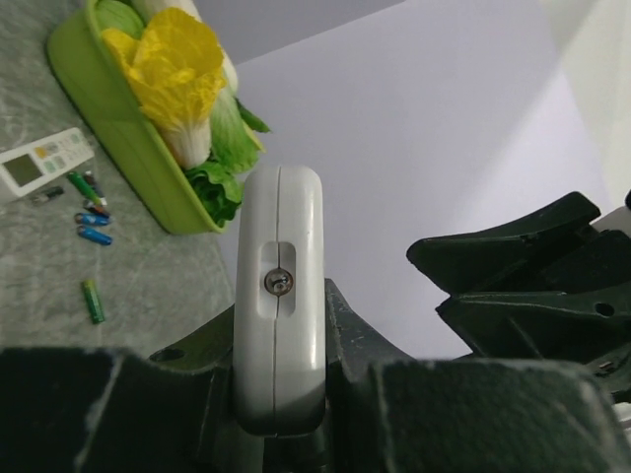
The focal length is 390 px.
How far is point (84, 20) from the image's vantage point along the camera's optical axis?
16.49 inches

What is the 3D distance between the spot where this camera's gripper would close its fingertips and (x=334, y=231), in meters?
0.717

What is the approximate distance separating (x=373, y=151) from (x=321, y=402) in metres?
0.879

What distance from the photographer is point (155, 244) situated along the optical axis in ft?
1.793

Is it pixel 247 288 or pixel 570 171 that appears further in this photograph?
pixel 570 171

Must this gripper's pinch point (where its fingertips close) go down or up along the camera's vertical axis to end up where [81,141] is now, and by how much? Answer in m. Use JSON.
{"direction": "up", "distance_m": 0.125}

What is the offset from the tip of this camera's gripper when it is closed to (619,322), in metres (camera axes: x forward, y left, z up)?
(0.038, -0.156, -0.023)

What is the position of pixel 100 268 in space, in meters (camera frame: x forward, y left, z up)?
(0.404, 0.226, -0.031)

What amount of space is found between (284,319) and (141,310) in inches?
17.21

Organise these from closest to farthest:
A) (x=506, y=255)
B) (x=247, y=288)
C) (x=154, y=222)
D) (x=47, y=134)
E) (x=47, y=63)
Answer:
(x=247, y=288), (x=506, y=255), (x=47, y=134), (x=47, y=63), (x=154, y=222)

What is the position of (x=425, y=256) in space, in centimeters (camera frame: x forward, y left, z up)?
(22.4, -6.5, -1.0)

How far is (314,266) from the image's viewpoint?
2.94 inches

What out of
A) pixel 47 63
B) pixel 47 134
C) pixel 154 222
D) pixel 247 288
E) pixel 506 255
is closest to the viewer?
pixel 247 288

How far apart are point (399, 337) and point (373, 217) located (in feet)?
0.886

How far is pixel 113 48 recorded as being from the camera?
0.415 metres

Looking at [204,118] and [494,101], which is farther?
[494,101]

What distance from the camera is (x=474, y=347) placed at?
0.654 feet

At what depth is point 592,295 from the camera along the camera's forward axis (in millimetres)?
194

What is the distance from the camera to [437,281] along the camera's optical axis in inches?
9.44

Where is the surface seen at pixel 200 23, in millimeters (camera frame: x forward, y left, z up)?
(457, 136, 258)

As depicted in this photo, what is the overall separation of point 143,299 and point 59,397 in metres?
0.478

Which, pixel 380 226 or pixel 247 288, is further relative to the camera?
pixel 380 226

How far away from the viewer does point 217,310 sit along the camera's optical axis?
2.276 feet

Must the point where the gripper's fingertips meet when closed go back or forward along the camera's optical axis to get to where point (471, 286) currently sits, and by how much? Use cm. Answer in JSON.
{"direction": "forward", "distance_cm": 9.9}

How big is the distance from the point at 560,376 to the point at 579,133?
1049 mm

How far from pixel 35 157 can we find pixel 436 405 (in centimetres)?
41.1

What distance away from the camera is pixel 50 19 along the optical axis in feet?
1.593
